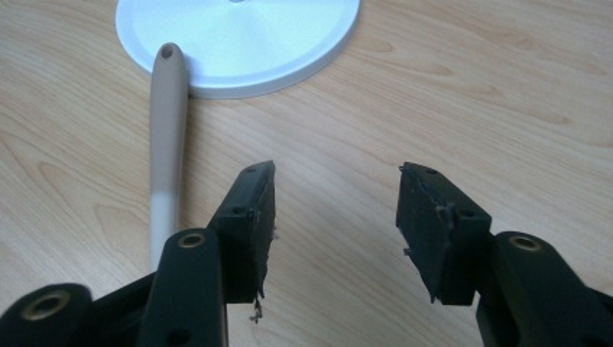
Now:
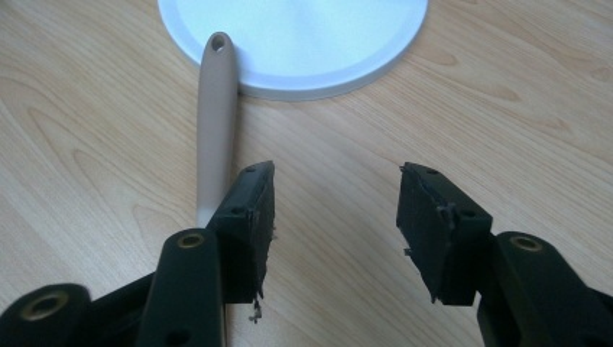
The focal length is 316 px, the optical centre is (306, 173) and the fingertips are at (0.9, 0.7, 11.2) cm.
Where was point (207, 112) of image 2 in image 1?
[159, 116]
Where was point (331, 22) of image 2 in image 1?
[273, 25]
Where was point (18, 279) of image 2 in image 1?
out of view
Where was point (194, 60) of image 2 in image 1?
[149, 71]
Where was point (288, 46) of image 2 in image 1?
[234, 50]
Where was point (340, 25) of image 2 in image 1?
[281, 27]
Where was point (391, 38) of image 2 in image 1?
[328, 33]
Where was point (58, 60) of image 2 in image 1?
[26, 86]
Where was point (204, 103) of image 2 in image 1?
[156, 108]
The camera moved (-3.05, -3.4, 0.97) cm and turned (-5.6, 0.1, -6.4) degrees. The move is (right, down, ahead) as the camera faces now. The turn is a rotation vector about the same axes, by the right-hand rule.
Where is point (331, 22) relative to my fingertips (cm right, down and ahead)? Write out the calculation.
Same point in image 1: (273, 25)
Lens distortion: small
With the camera's turn undone = (273, 25) rotated by (5.6, -0.1, 6.4) degrees = (290, -18)
Disparity in x = 290 - 331 = -41 px
Pixels from centre = 290 - 306 = -16 px
Depth = (focal length * move right - pixels from centre * move ahead) / disparity = (316 * (-3.05) - (-16) * 0.97) / (-41) = (-963.8 - (-15.52)) / (-41) = -948.28 / (-41) = 23.1 cm
Right of the camera = (x - centre x) * depth / focal length = (331 - 306) * 23.1 / 316 = 1.8 cm
Down from the camera = (y - centre y) * depth / focal length = (22 - 173) * 23.1 / 316 = -11.0 cm
Offset = (right, down, depth) - fingertips = (1.8, -11.0, 23.1) - (0.9, 0.7, 11.2) = (0.9, -11.7, 11.9) cm
Between the fingers? no
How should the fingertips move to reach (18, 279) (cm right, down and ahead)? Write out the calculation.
Same point in image 1: out of view, so can't triangulate
Estimated depth: about 17.8 cm
Right of the camera: about -16.4 cm
Down from the camera: about 6.1 cm
Offset = (right, down, depth) - fingertips = (-16.4, 6.1, 17.8) - (0.9, 0.7, 11.2) = (-17.3, 5.4, 6.6) cm
Between the fingers? no
